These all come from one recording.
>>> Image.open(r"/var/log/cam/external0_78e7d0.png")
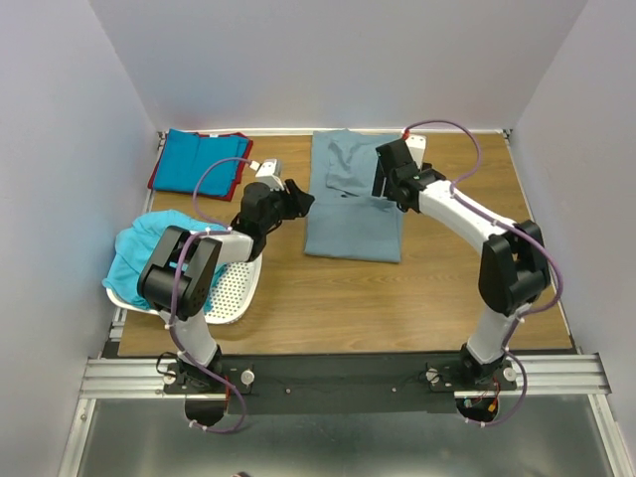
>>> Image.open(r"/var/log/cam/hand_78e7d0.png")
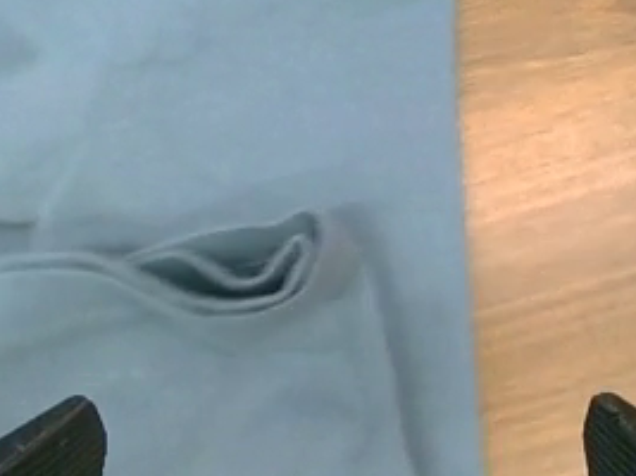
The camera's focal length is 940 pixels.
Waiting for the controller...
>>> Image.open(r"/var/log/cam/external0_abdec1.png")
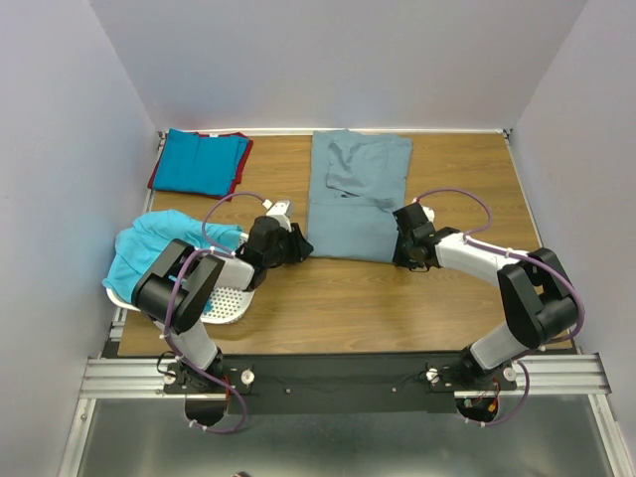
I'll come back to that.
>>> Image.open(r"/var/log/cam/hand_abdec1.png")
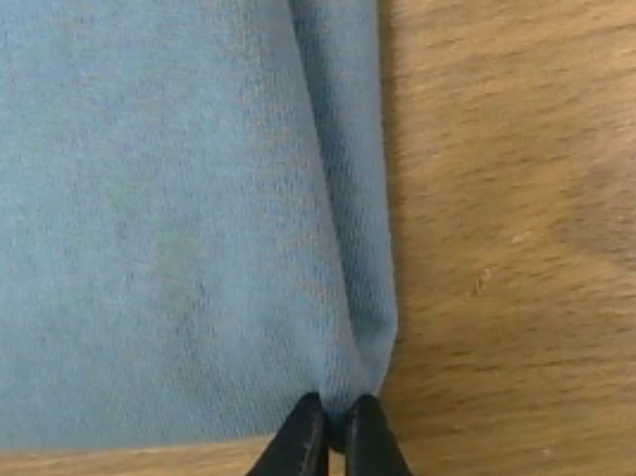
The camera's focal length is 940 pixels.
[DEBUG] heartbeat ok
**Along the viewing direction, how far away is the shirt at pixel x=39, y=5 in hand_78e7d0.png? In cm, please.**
27 centimeters.

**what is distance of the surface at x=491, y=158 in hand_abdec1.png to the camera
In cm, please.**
Approximately 13 centimeters.

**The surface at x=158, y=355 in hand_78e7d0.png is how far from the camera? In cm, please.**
Close to 26 centimeters.

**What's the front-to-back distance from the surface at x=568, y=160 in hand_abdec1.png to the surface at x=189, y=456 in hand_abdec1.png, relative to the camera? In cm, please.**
By about 3 centimeters.

